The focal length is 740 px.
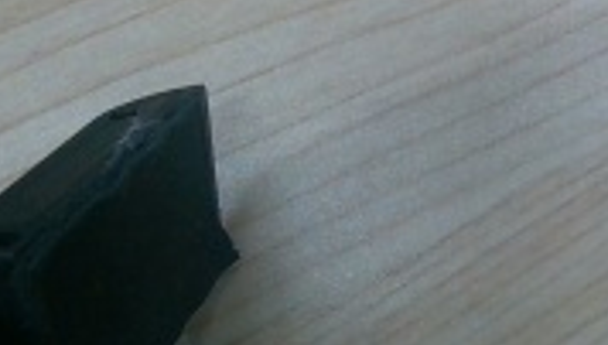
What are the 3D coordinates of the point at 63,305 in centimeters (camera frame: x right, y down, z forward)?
(-1.9, 1.1, 6.8)

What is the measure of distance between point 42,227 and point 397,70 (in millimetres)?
60

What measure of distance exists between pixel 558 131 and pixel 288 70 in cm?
4.2

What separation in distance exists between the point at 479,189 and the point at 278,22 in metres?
0.042

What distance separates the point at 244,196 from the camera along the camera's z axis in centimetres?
10.9

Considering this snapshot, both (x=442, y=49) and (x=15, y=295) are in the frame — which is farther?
(x=442, y=49)

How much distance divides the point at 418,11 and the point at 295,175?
0.105ft

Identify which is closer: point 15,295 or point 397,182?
point 15,295

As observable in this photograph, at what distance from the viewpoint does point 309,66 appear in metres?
0.114

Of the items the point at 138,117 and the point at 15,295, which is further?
the point at 138,117

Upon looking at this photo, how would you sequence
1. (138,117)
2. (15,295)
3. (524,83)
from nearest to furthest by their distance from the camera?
1. (15,295)
2. (138,117)
3. (524,83)

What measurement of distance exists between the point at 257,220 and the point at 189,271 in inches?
0.75

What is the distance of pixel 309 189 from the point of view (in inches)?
4.23

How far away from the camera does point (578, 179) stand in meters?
0.100

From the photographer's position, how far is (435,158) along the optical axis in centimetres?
10.5

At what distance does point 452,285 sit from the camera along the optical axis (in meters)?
0.098

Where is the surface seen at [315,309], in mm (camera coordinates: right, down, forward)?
(2, 18, 101)

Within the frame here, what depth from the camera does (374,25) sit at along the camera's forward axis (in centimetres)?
11.5

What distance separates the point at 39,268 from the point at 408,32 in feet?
0.219

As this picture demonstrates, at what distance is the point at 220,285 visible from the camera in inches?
4.17

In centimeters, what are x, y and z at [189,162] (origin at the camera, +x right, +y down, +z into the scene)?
(-1.2, -0.1, 8.8)

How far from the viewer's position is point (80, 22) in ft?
0.410

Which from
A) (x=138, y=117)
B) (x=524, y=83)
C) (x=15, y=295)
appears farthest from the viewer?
(x=524, y=83)
